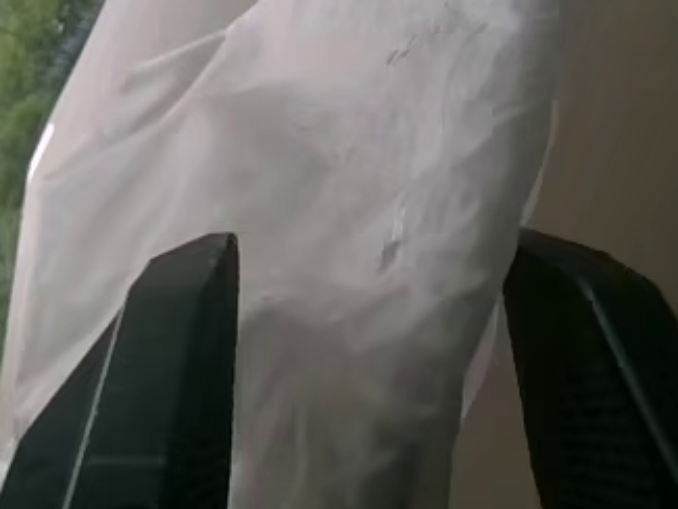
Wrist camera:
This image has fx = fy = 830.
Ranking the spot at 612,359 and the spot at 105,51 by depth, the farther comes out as the spot at 105,51.
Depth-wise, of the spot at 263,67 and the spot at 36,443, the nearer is the spot at 36,443.
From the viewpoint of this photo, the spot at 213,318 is 0.074 meters away.
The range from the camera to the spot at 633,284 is 0.079 meters.
